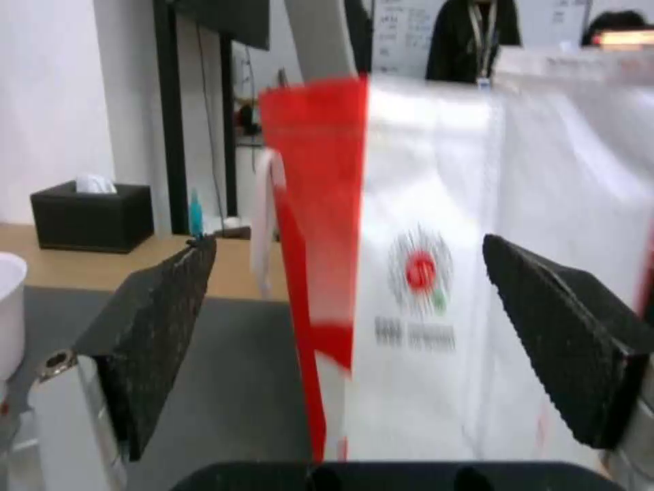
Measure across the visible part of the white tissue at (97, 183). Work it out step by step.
True span ≈ 8.5 cm
Edge pixels: (75, 183), (112, 183)
Span in pixels = 112 - 75 = 37 px
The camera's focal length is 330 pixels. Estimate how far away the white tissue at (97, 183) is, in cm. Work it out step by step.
Depth = focal length × true span / span in pixels = 330 × 8.5 / 37 = 75.8 cm
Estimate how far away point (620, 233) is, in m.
0.220
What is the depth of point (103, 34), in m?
0.757
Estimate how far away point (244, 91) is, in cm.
243.3
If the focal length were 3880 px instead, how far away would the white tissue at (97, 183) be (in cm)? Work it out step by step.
Depth = focal length × true span / span in pixels = 3880 × 8.5 / 37 = 891.4 cm
